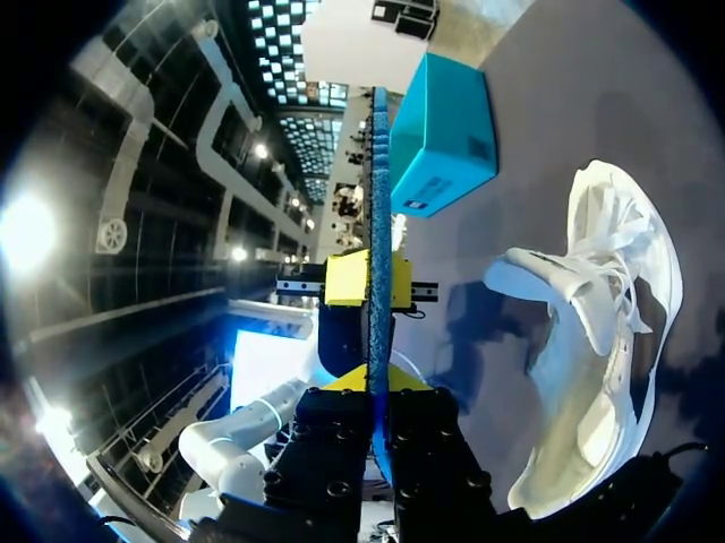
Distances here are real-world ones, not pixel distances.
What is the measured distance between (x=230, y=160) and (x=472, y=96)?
21.159 feet

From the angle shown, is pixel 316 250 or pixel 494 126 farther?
pixel 316 250

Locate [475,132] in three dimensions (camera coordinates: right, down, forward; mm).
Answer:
(170, -257, 339)

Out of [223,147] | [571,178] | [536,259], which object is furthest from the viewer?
[223,147]

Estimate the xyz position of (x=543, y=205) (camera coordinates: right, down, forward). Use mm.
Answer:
(216, -96, 248)

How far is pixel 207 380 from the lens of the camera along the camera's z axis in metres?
4.699

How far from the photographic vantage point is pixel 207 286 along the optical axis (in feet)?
15.701

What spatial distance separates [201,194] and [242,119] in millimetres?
2400

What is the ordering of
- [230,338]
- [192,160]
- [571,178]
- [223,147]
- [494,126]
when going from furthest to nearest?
[230,338], [223,147], [192,160], [494,126], [571,178]

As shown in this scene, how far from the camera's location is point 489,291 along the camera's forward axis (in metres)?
0.362

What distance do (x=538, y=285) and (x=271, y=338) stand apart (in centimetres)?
201.6

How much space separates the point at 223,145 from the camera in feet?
13.935

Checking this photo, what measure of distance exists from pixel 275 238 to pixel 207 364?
14.240ft

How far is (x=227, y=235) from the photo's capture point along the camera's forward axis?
525.9 cm

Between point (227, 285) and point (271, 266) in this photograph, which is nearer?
point (227, 285)

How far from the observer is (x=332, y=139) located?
6.358m

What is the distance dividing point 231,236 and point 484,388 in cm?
667.0

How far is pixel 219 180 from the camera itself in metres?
4.503

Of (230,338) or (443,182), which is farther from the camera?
(230,338)

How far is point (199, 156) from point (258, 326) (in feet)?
14.951

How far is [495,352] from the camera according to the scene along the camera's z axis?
0.322 m

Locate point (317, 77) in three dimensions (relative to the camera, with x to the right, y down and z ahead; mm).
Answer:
(-1460, -4829, 4071)

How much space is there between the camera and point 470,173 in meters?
0.371
